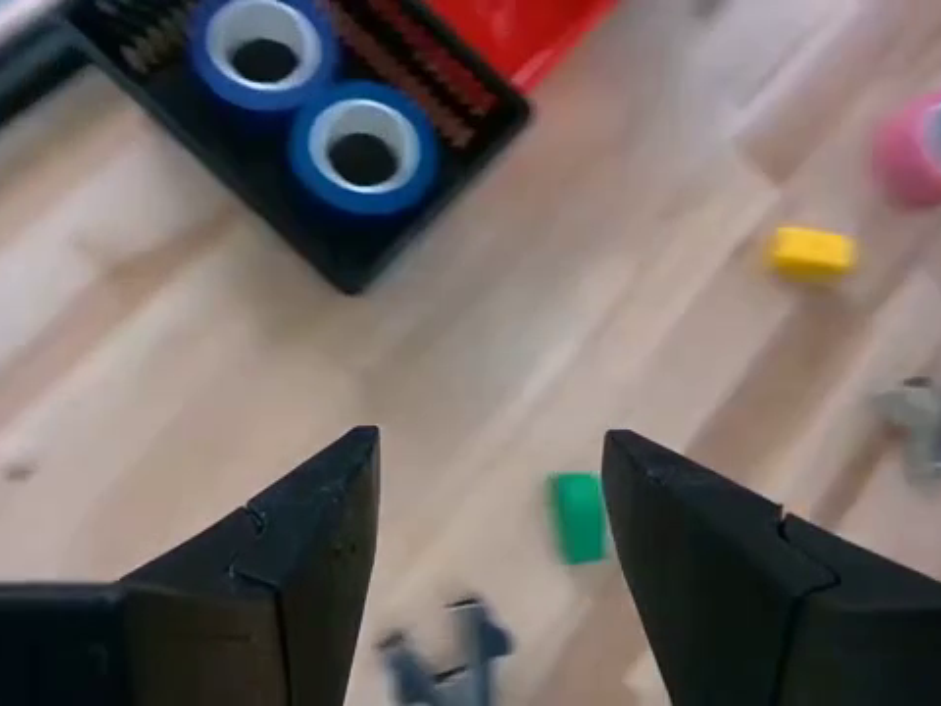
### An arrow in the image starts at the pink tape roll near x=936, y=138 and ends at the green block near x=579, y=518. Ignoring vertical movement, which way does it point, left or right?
left

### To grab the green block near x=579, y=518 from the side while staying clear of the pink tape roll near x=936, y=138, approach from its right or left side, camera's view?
left

